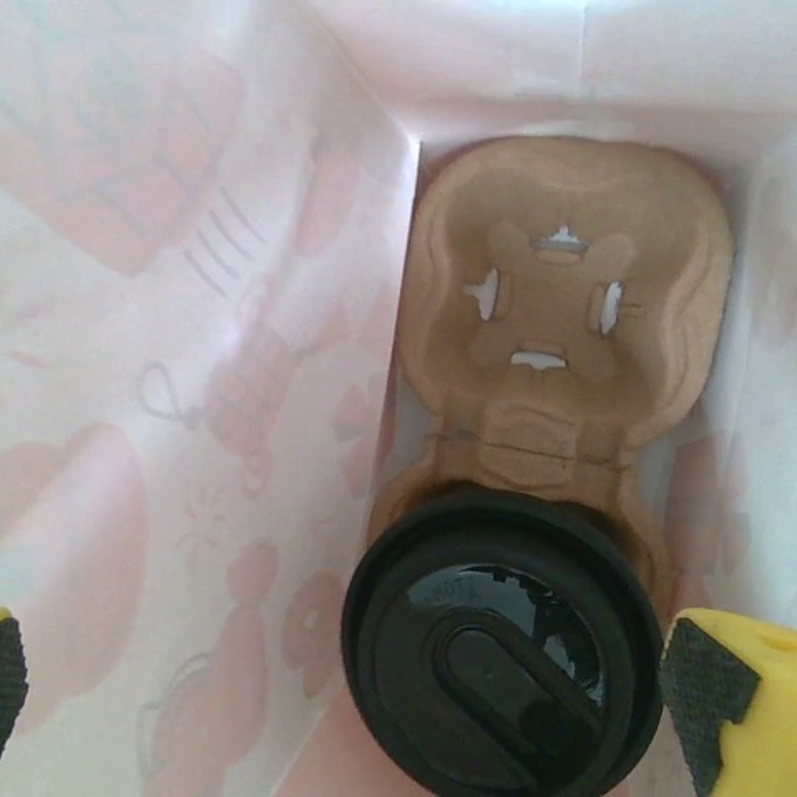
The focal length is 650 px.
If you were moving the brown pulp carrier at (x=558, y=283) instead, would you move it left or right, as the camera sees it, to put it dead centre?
Left
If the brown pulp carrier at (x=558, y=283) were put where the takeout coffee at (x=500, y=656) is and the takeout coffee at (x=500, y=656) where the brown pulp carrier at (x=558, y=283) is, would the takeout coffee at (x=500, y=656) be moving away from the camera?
Yes
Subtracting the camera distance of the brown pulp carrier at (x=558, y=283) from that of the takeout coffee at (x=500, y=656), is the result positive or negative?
Negative
